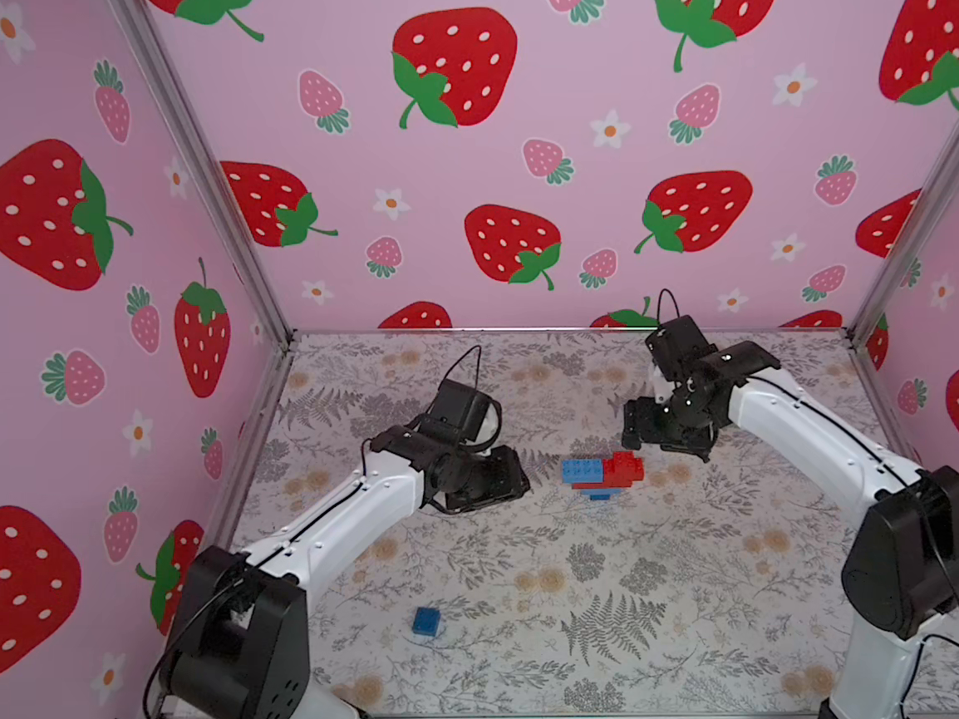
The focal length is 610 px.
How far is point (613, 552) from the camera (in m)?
0.941
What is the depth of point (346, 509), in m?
0.529
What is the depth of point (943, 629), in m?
0.862
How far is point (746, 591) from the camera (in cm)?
89.9
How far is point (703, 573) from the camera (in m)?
0.912
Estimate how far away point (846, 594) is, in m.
0.547
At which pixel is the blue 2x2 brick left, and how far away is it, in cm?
(426, 620), 85.8 cm
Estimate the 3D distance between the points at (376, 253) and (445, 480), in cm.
63.0
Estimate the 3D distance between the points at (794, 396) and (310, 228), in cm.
87.4
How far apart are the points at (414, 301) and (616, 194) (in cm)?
46.0
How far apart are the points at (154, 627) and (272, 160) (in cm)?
73.8
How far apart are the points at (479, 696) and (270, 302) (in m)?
0.821
